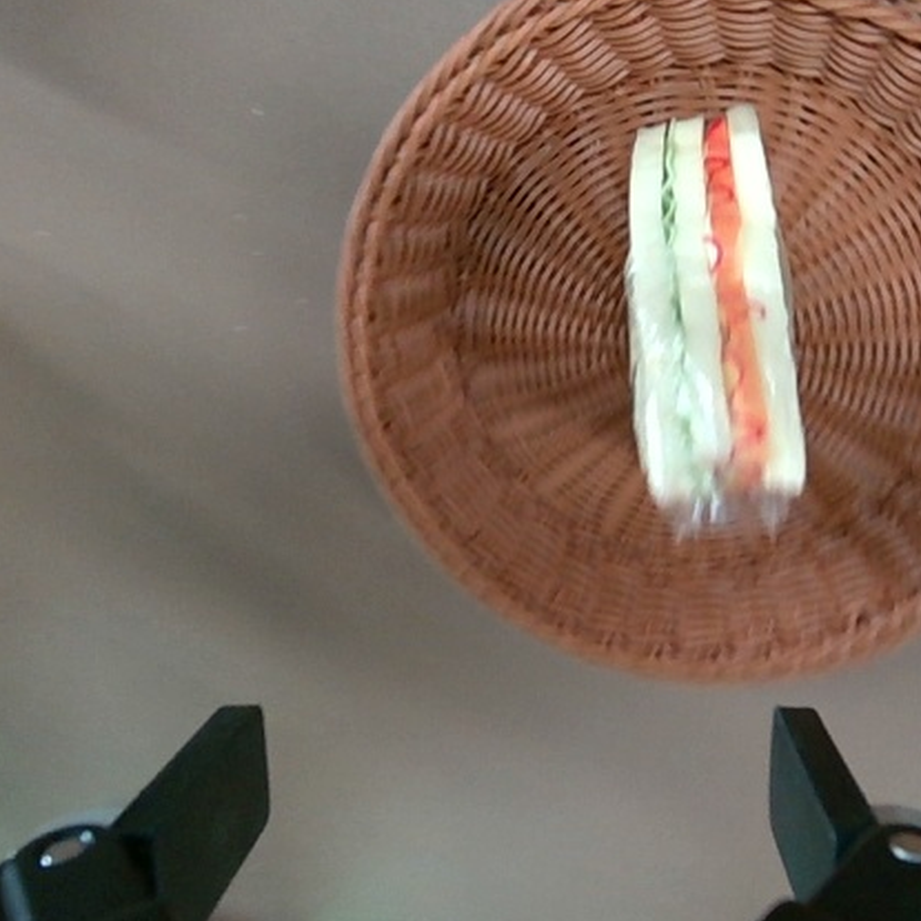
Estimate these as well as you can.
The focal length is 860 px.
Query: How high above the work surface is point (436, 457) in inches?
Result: around 1.3 in
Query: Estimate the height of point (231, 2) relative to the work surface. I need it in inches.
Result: around 0.0 in
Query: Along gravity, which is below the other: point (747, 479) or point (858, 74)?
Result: point (858, 74)
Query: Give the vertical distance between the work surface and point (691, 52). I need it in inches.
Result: around 0.8 in
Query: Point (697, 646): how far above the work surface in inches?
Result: around 1.7 in
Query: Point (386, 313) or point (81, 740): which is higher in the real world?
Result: point (386, 313)
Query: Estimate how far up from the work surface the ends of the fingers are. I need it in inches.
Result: around 9.8 in
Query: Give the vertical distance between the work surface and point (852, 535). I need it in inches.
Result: around 0.8 in
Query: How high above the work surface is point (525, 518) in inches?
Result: around 0.9 in
